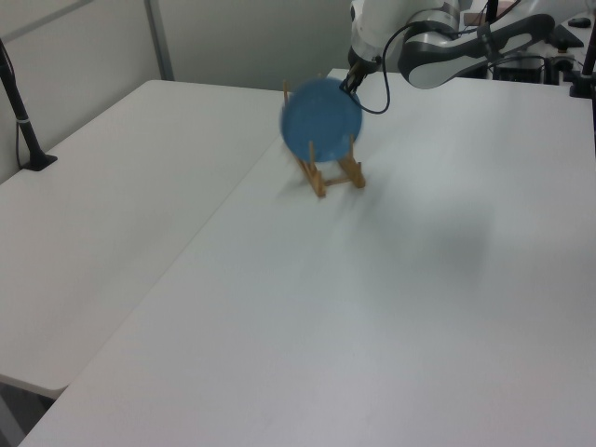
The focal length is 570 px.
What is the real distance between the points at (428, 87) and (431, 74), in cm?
3.6
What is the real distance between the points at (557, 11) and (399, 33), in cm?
28.1
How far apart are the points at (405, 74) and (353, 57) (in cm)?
17.2
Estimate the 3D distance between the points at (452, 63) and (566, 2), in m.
0.190
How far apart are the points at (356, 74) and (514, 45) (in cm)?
34.5
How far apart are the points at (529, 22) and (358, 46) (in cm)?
32.3
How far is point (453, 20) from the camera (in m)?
1.004
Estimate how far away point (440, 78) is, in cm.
99.6
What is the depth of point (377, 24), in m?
1.016
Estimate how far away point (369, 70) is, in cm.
116.0
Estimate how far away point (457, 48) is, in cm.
94.9
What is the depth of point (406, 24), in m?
1.033
